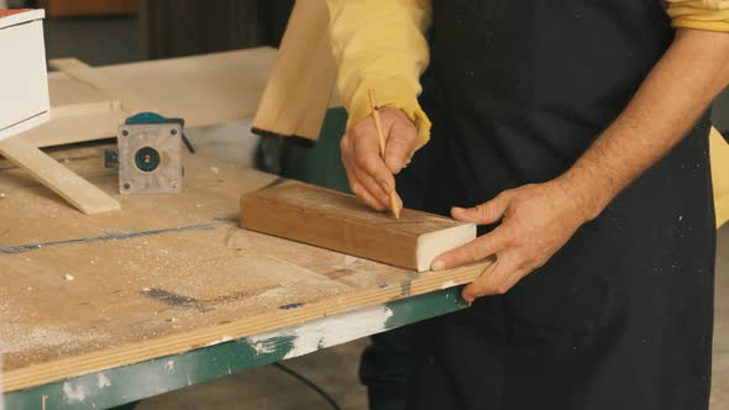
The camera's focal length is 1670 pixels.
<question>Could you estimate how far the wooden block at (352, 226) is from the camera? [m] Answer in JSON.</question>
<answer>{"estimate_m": 1.78}</answer>
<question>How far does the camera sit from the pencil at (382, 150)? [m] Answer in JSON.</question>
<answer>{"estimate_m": 1.88}</answer>
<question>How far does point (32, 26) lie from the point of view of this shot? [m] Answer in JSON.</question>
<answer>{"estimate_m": 1.67}</answer>
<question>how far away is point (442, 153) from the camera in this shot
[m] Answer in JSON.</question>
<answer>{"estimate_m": 2.09}</answer>
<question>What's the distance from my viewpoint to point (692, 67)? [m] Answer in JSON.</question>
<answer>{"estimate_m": 1.80}</answer>
